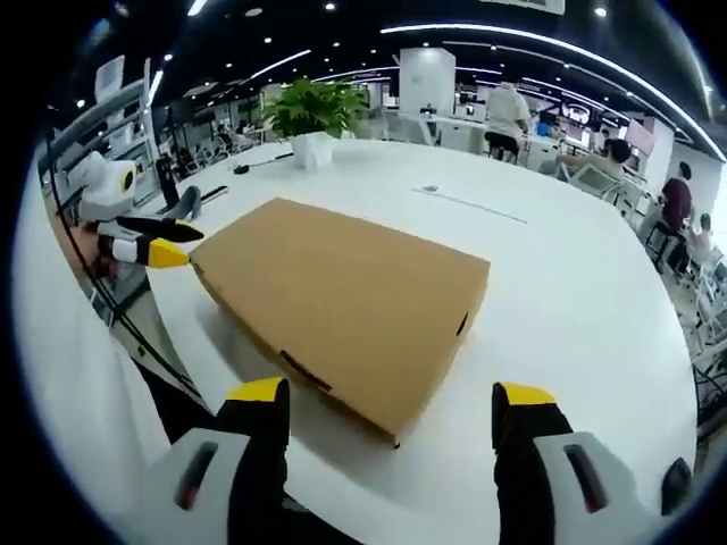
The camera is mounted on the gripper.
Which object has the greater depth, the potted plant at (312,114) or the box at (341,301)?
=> potted plant
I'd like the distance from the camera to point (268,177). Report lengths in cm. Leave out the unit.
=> 72.6
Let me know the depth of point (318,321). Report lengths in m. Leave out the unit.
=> 0.153
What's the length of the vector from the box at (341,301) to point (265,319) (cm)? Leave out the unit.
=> 5.8
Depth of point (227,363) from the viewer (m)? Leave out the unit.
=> 0.214
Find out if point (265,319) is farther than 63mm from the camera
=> yep
